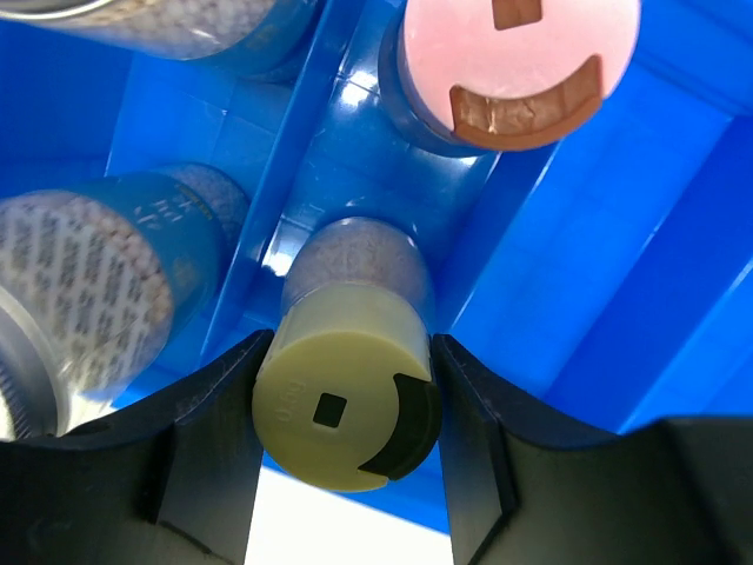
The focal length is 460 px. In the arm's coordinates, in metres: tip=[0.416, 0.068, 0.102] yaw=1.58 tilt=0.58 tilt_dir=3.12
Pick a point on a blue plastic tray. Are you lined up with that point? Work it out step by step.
Blue plastic tray: at (590, 258)
Spot straight below the gripper: (354, 342)
Error right in the picture ≈ 0.110 m
Error up in the picture ≈ 0.010 m
Picture right, in the arm's axes = (cos(yaw), sin(yaw)) = (cos(1.58), sin(1.58)) = (-0.009, 1.000)
Picture up, in the arm's axes = (-sin(yaw), cos(yaw)) = (-1.000, -0.009)
Move = error right · picture right + error up · picture up = 0.110 · (-0.009, 1.000) + 0.010 · (-1.000, -0.009) = (-0.011, 0.110) m
Goal = tip + move = (0.416, 0.068) + (-0.011, 0.110) = (0.405, 0.178) m
Distance to move = √((-0.011)² + 0.110²) = 0.111 m
Lined up (within 0.02 m)? 0.111 ≥ 0.02, so no
